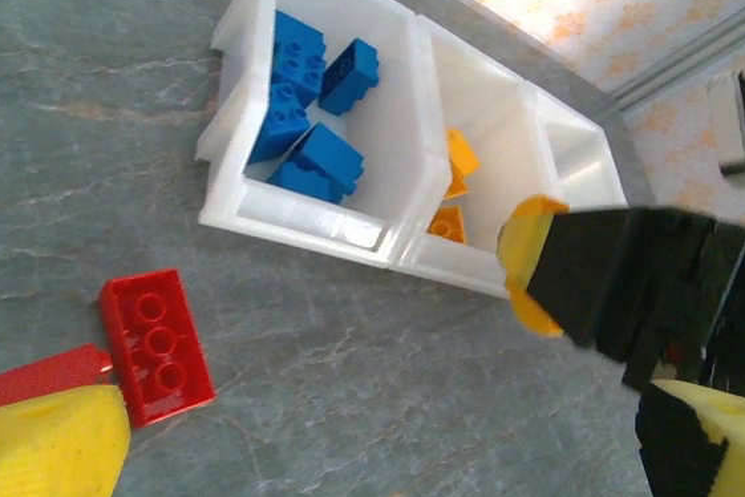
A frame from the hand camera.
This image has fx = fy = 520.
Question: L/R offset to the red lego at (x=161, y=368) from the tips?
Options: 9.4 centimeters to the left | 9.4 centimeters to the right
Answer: 9.4 centimeters to the left

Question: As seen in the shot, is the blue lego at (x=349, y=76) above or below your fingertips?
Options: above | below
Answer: above

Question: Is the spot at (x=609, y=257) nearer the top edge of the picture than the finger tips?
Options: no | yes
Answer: yes

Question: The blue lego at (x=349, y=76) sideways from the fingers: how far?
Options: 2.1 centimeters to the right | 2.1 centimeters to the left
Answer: 2.1 centimeters to the left

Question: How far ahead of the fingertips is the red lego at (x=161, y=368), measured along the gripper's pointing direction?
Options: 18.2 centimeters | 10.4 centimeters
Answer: 10.4 centimeters

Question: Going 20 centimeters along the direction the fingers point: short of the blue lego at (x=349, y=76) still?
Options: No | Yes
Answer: Yes

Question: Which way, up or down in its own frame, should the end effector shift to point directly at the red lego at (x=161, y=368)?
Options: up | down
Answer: down

